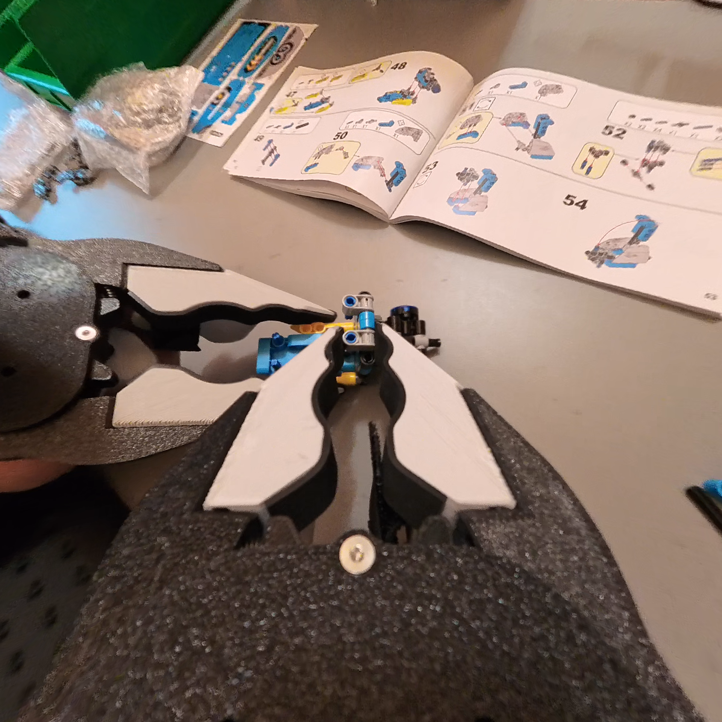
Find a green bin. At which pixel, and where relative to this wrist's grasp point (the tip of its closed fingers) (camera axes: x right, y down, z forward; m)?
(78, 31), offset (-0.273, -0.305, 0.142)

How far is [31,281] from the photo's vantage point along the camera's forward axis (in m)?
0.117

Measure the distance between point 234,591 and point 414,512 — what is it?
0.040 m

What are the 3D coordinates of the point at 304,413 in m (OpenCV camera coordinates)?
(-0.016, 0.015, 0.086)

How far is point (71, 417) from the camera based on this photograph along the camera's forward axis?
0.370 feet

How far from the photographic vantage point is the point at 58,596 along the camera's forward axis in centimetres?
16.9

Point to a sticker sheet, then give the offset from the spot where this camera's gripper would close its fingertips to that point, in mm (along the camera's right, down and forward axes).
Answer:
(250, 74), offset (-117, -291, 171)

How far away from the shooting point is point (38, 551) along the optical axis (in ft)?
0.600

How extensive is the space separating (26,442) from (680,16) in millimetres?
424

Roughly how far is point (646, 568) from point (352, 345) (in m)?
0.152

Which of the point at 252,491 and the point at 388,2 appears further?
the point at 388,2

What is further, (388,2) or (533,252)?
(388,2)

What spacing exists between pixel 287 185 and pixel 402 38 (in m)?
0.176

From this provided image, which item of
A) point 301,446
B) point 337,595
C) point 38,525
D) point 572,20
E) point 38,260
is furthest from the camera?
point 572,20

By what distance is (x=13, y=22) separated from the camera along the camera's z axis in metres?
0.375

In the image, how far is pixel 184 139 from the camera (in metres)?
0.322

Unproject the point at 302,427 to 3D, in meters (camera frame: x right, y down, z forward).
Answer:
(-0.016, 0.018, 0.081)

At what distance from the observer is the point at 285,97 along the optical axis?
287mm

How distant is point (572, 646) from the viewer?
0.042 m
